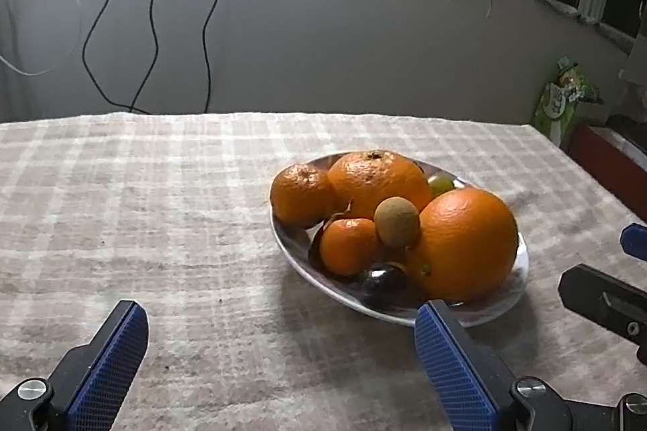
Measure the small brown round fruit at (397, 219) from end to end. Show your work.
Actual size: about 2.8 cm
Edge pixels: (397, 196), (397, 248)
Apparent size = 248 - 196 = 52 px
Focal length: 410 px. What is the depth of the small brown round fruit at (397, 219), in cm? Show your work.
Distance from the camera = focal length * actual size / apparent size = 410 * 2.8 / 52 = 22.1 cm
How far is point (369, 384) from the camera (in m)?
0.20
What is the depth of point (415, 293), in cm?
21.9
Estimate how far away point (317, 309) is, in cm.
23.3
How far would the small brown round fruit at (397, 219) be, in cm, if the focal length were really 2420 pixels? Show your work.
Distance from the camera = focal length * actual size / apparent size = 2420 * 2.8 / 52 = 130.3 cm
